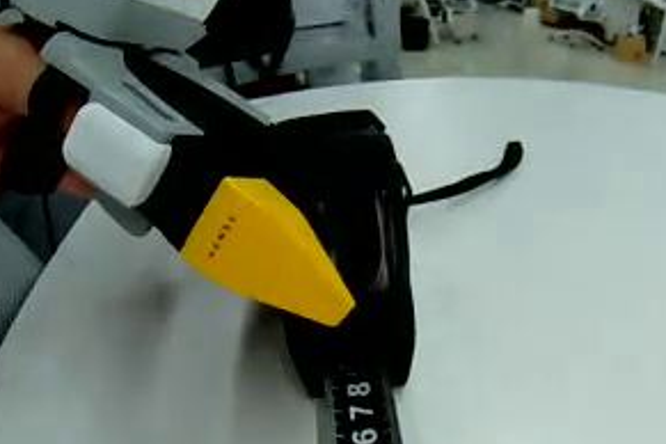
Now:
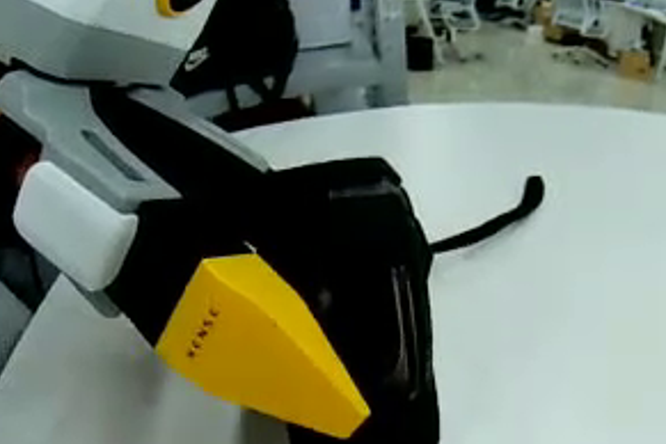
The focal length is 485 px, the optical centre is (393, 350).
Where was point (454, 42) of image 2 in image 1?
[450, 23]
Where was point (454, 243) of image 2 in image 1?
[434, 196]
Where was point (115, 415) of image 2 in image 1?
[124, 345]
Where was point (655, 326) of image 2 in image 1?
[620, 271]
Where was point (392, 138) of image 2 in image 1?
[382, 106]
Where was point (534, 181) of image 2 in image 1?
[513, 146]
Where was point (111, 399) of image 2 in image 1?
[120, 332]
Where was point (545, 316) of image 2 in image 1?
[518, 260]
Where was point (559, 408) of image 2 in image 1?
[527, 335]
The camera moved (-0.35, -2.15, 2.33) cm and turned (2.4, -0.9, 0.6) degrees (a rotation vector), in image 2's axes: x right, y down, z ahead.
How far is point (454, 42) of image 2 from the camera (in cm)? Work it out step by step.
In image 1: (450, 23)
Lens distortion: too large to triangulate
Estimated depth ≈ 385.3 cm
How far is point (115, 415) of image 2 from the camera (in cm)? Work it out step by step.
In image 1: (124, 345)
Lens distortion: too large to triangulate
Estimated depth ≈ 19.2 cm
